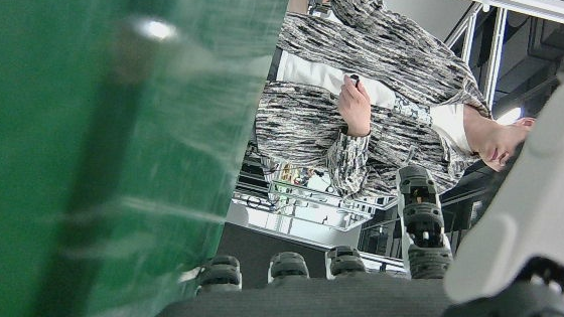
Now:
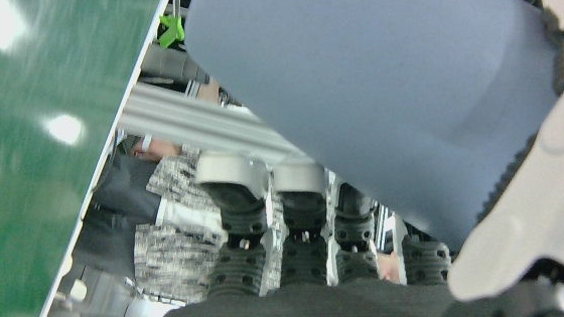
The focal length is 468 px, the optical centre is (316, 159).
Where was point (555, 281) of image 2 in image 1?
on the gripper
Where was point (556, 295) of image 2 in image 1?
on the gripper
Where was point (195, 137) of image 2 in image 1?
out of view
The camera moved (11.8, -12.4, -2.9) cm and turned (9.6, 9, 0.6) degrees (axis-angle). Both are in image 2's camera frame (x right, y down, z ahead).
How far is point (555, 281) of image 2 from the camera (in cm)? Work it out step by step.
Match in image 1: it moves with the camera, so can't triangulate
Estimated depth ≈ 6.8 cm
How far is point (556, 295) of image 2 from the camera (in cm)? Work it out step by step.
Match in image 1: it moves with the camera, so can't triangulate
Estimated depth ≈ 6.6 cm
